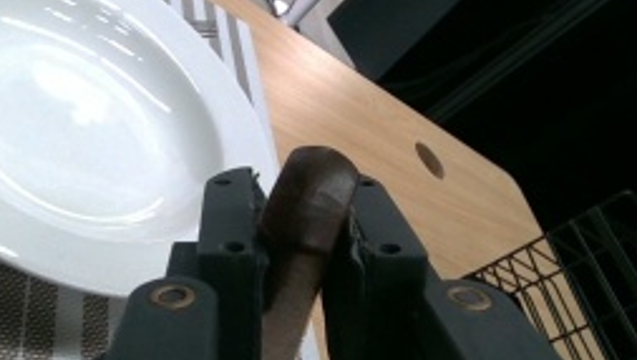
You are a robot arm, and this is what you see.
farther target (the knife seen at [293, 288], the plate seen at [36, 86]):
the plate
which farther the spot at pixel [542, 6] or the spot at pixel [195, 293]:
the spot at pixel [542, 6]
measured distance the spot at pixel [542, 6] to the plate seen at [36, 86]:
1864 millimeters
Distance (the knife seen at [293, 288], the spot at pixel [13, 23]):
244 millimeters
